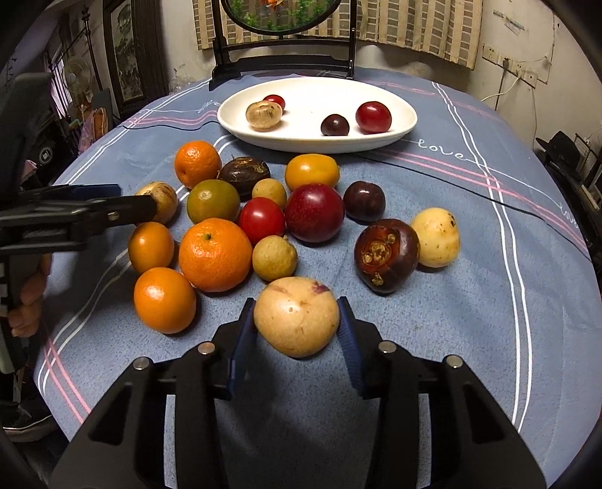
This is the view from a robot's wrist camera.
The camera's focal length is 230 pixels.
As the camera sees it, getting the similar tan fruit at (270, 189) to the red fruit at (314, 211) takes a move of 29 millimetres right, 20 millimetres down and 27 millimetres back.
the depth move for the white plate at (310, 97) to reach the pale tan round fruit at (295, 313), relative to the camera, is closer
Along the image's vertical axis, the pale tan round fruit at (295, 313) is displaced from the red fruit at (314, 211) in this direction: down.
In this shot, the vertical image direction of the white plate at (310, 97) with respect to the red fruit at (314, 211) is up.
